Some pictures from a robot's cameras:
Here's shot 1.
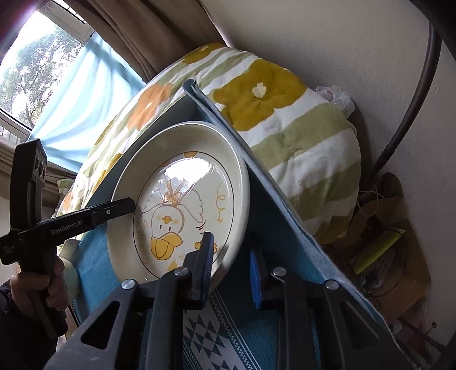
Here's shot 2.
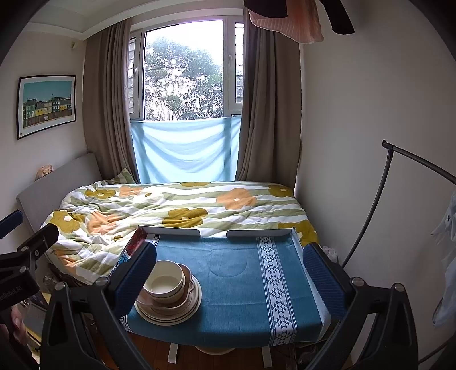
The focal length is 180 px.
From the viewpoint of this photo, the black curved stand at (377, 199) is 413 mm away.
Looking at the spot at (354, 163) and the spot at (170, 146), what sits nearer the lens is the spot at (354, 163).
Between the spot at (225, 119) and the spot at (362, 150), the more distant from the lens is the spot at (225, 119).
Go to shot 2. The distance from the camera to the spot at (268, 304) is 408 mm.
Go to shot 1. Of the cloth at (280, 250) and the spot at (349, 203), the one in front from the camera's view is the cloth at (280, 250).
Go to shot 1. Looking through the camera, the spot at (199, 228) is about 148 mm away.
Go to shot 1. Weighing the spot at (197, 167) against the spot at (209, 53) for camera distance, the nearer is the spot at (197, 167).
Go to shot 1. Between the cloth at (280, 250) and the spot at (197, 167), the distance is 107 mm.
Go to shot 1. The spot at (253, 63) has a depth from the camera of 445 mm.
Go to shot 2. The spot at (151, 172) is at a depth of 1797 mm.
